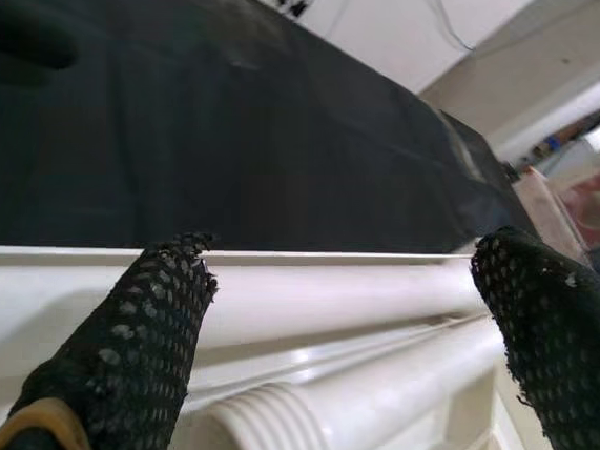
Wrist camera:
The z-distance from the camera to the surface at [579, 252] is 1.01 metres.
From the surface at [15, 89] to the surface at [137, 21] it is 0.11 metres.
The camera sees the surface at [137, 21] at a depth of 0.27 metres.
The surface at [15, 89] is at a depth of 0.19 metres.
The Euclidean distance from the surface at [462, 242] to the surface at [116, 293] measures 0.46 metres.
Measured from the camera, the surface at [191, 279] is 0.09 metres away.
